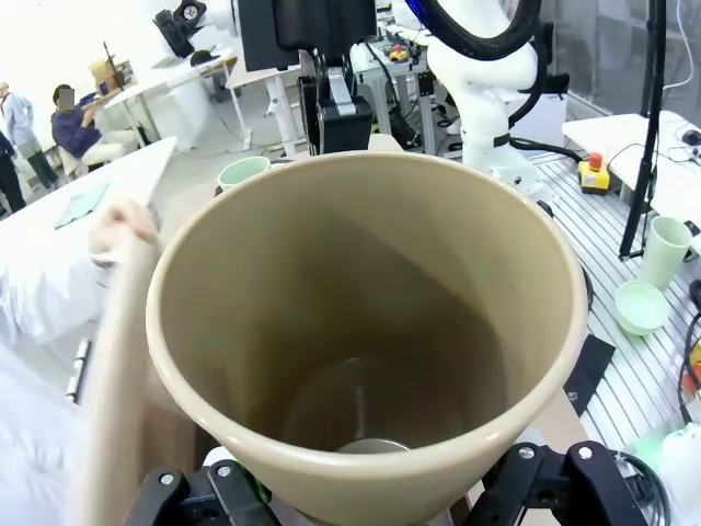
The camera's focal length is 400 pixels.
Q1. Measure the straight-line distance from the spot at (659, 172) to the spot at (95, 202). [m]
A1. 1.69 m

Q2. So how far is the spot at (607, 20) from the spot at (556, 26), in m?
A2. 0.67 m

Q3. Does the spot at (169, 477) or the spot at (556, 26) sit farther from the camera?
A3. the spot at (556, 26)

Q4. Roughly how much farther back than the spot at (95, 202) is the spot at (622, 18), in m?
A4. 1.13 m

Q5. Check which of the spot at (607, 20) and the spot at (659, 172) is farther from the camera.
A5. the spot at (607, 20)

